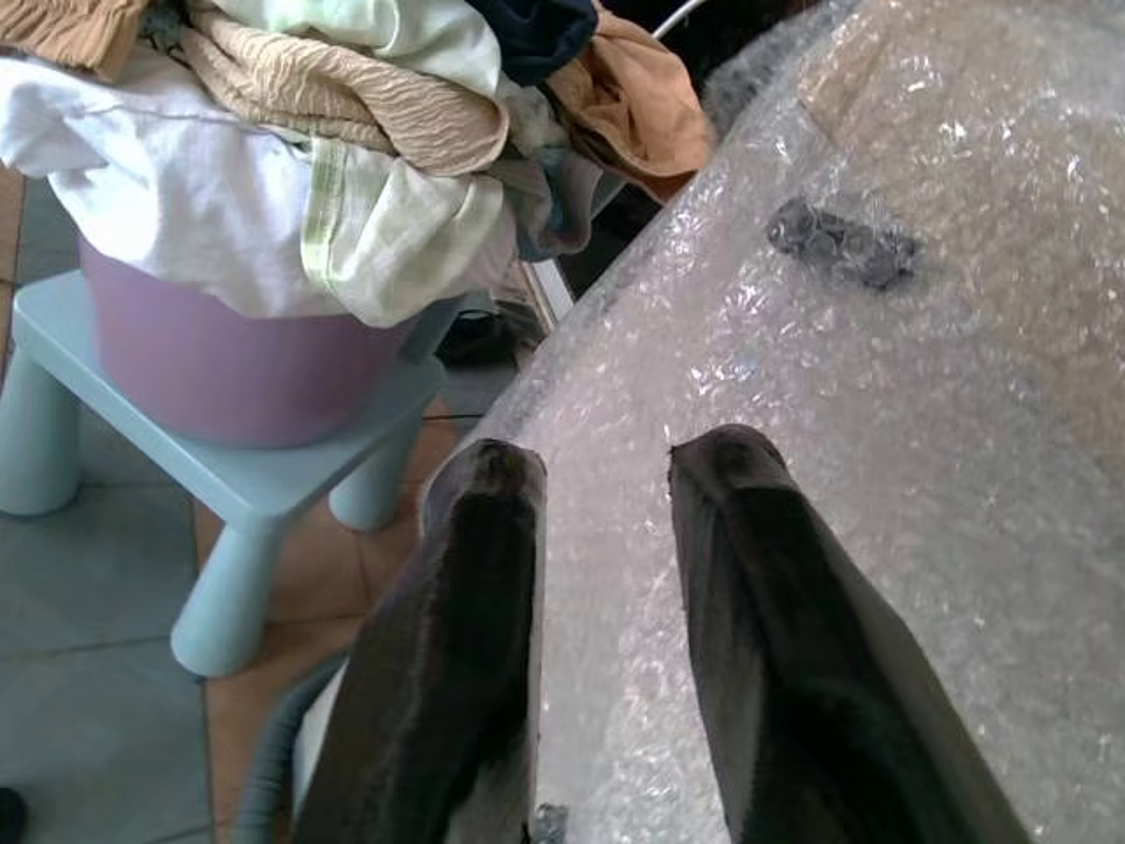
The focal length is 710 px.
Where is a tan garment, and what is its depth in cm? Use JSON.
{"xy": [310, 87], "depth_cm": 32.4}
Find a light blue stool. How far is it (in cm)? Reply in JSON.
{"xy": [255, 491], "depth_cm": 53.3}
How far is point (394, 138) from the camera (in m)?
0.336
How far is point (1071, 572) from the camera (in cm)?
15.2
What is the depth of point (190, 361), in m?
0.460
